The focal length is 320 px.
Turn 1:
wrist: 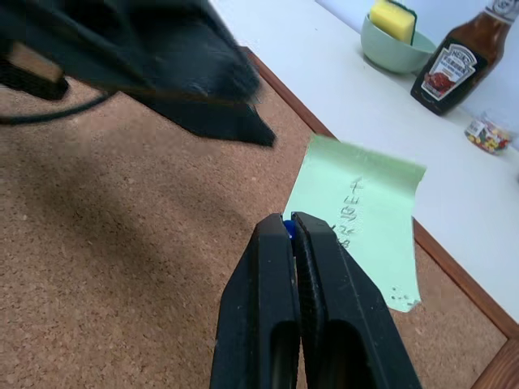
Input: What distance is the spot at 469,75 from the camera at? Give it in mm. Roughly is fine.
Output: About 513 millimeters.
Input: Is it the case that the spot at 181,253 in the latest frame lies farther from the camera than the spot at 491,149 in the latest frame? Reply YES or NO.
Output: NO.
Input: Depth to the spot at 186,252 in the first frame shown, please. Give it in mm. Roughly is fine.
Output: About 196 millimeters.
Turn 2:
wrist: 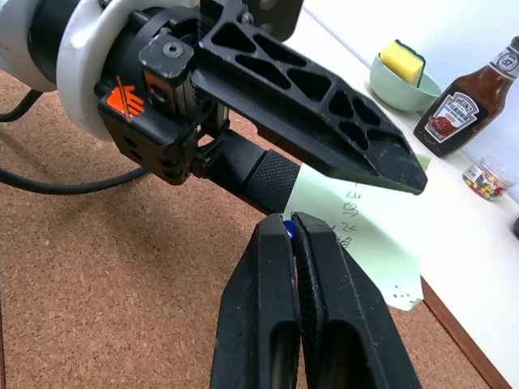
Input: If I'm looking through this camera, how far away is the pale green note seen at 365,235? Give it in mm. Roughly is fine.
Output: About 111 millimeters.
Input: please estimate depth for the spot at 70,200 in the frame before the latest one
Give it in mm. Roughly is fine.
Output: About 195 millimeters.
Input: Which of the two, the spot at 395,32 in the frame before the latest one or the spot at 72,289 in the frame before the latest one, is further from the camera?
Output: The spot at 395,32 in the frame before the latest one.
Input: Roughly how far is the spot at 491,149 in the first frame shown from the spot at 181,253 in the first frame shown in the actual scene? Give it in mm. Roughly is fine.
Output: About 543 millimeters.
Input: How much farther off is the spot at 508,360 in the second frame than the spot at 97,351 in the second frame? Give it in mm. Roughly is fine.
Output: About 118 millimeters.
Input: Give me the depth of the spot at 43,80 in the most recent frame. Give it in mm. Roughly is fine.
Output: About 131 millimeters.
